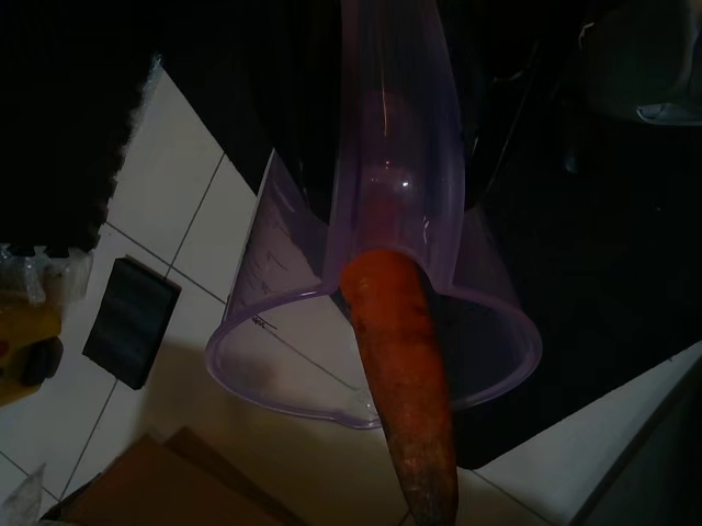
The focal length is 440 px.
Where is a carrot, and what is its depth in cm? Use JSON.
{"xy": [404, 385], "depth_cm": 9.8}
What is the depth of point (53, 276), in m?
0.866
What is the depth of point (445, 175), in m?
0.081
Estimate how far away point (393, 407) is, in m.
0.101
